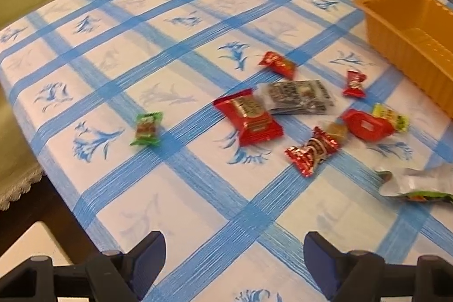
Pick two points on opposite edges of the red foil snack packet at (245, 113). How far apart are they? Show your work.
True span ~ 6.0 cm
Endpoints: (233, 94), (264, 141)
Span in pixels = sqrt((264 - 233)**2 + (141 - 94)**2) = 56 px
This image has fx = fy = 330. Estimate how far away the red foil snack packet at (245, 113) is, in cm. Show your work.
Distance = focal length * true span / span in pixels = 330 * 6.0 / 56 = 35.4 cm
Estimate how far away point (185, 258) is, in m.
0.265
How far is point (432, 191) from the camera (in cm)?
28.6
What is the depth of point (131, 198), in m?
0.298
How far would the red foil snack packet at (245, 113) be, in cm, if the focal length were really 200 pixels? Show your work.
Distance = focal length * true span / span in pixels = 200 * 6.0 / 56 = 21.4 cm
